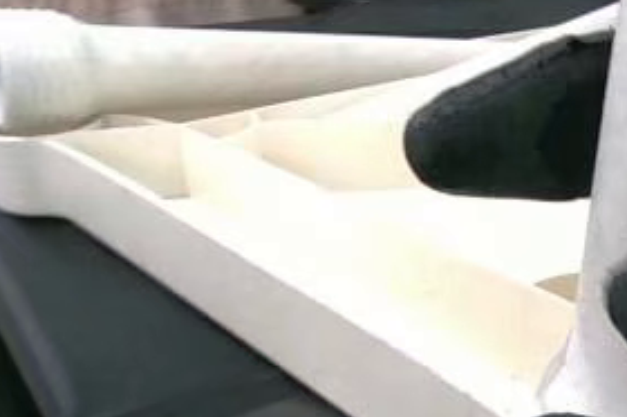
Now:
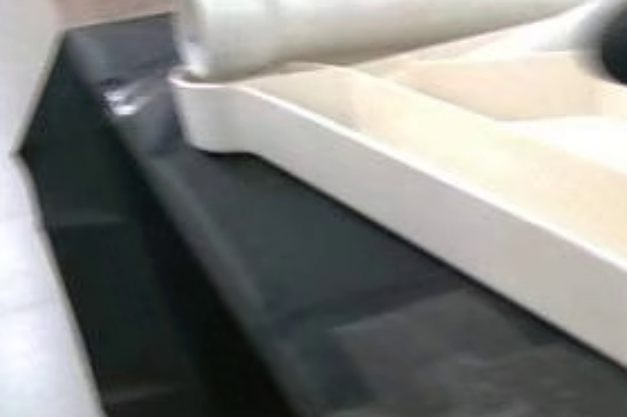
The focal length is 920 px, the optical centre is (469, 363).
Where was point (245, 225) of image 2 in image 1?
[58, 305]
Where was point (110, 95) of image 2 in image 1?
out of view
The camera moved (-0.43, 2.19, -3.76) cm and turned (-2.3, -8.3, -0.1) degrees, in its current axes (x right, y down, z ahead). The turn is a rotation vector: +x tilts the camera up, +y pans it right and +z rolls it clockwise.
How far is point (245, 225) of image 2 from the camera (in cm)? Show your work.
Match in image 1: (58, 305)
Lens distortion: small
Without the rotation = (58, 305) rotated by (2.3, 8.3, 0.1) degrees = (208, 271)
Shift in y = 271 - 225 = 46 px
Pixels from centre = 271 - 363 = -92 px
Depth = (focal length * move down - pixels from centre * move ahead) / shift = (920 * 2.19 - (-92) * (-3.76)) / 46 = (2014.8 - 345.92) / 46 = 1668.88 / 46 = 36.3 cm
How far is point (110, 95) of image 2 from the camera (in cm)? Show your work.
Match in image 1: out of view, so can't triangulate
Depth by eye: about 52.0 cm
